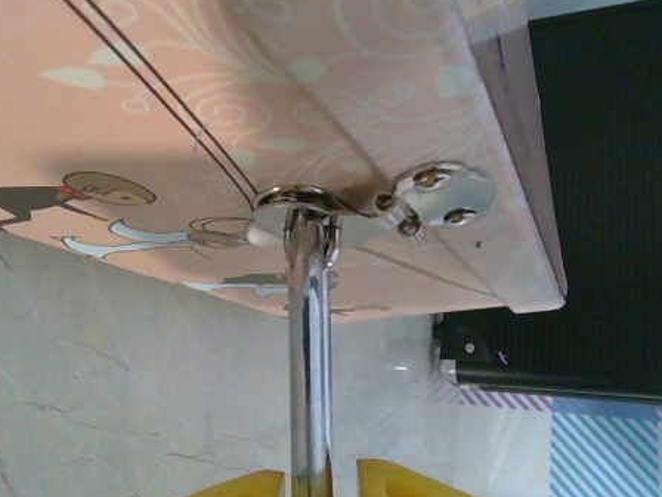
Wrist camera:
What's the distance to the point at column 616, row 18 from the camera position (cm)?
~45.3 centimetres
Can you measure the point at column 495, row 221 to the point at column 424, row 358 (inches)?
~13.3 inches
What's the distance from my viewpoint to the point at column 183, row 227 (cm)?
~10.0 centimetres
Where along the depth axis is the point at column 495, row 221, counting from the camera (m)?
~0.098 metres
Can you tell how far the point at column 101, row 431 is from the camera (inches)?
~5.8 inches
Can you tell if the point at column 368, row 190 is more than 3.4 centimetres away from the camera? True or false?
true
